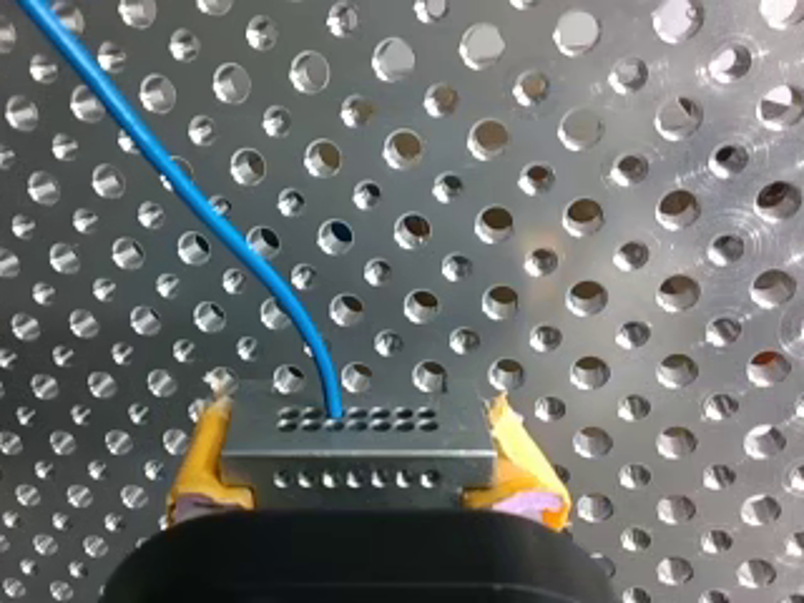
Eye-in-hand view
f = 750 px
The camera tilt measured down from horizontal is 67 deg.
